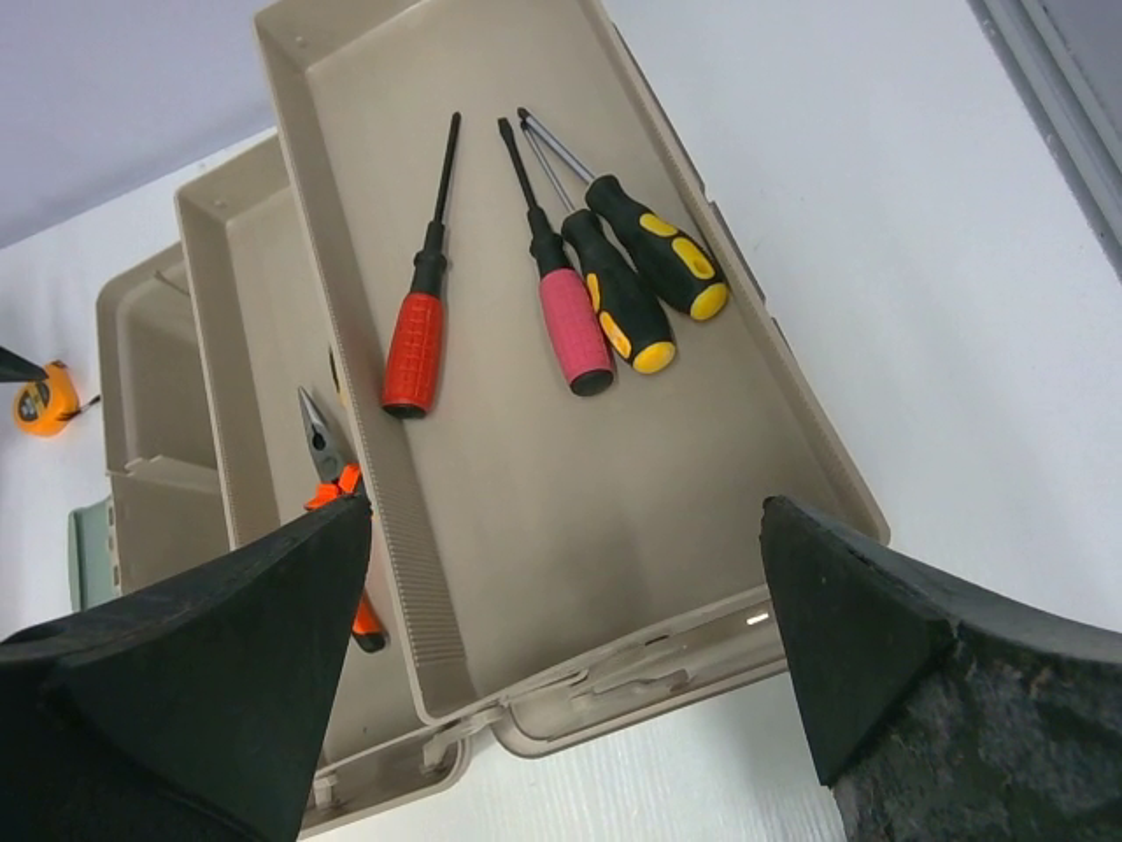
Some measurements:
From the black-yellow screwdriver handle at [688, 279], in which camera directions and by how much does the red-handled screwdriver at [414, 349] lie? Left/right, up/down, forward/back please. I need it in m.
Left by 0.114 m, down by 0.023 m, forward by 0.037 m

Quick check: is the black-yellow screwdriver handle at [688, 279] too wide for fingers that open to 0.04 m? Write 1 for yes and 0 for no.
0

